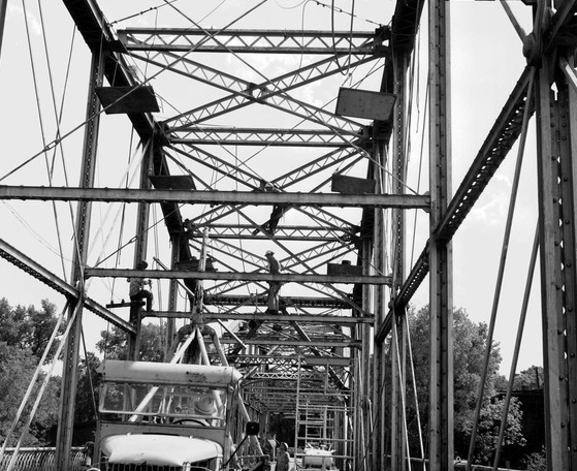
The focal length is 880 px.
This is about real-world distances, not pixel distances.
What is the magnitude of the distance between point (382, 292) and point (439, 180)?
10753 mm

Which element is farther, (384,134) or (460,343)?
(460,343)

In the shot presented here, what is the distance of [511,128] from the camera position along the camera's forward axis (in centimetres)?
972

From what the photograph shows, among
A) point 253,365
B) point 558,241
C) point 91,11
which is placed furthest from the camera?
point 253,365

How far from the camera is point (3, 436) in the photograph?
52.4 meters

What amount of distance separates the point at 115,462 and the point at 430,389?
221 inches

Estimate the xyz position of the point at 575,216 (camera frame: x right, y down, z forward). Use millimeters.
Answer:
(2525, -169, 7715)

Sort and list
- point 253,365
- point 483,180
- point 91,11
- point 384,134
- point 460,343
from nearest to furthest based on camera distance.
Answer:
point 483,180 < point 91,11 < point 384,134 < point 253,365 < point 460,343

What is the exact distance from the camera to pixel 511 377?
837 centimetres

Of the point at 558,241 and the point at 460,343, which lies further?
the point at 460,343

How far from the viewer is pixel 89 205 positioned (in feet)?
71.9

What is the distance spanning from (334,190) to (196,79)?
5048 mm

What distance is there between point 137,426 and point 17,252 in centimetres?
624

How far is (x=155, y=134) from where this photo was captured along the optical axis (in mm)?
27492

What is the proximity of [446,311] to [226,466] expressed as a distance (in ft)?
14.1

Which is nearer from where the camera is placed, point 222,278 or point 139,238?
point 222,278

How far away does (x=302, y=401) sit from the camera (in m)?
53.6

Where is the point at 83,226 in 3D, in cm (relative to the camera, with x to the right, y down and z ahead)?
(-506, -22, 2161)

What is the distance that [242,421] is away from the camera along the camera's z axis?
1701 cm

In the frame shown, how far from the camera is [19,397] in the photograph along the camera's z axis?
54.4m

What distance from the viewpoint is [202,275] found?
2107 cm

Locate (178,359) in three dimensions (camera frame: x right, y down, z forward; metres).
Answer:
(-1.90, 2.14, 15.19)

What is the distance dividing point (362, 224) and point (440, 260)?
17.3 metres
